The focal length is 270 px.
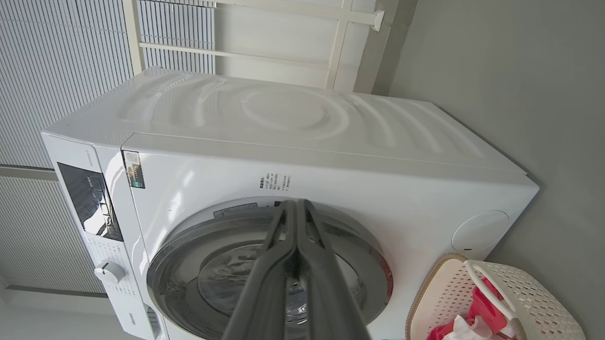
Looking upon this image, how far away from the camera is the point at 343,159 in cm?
43.2

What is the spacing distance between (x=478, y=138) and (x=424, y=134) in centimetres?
13.3

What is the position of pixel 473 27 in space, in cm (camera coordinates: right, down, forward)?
(41.0, -34.3, 68.2)

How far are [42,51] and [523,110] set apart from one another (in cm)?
176.6

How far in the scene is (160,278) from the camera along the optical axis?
42.1 centimetres

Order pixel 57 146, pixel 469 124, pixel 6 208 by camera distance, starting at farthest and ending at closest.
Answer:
pixel 6 208 > pixel 469 124 > pixel 57 146

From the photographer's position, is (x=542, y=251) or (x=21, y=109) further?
(x=21, y=109)

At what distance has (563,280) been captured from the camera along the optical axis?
0.414 m

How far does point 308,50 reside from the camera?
1.173 m

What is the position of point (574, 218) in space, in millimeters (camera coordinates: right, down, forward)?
(414, 73, 413)

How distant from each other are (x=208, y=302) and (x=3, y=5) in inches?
59.71

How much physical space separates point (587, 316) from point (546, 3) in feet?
1.703

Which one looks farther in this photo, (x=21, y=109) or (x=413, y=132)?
(x=21, y=109)

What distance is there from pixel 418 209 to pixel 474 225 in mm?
112

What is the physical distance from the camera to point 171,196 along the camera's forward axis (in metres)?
0.401

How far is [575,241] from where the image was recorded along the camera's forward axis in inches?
16.04

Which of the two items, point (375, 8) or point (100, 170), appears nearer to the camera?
point (100, 170)

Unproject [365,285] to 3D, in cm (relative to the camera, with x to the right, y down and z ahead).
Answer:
(11.1, 20.6, 47.3)

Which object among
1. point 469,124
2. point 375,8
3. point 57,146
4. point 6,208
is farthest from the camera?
point 6,208

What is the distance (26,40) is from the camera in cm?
111.5

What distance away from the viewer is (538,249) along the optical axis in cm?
46.1

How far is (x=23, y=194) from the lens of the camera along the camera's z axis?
1.438 m

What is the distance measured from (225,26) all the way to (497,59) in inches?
37.20
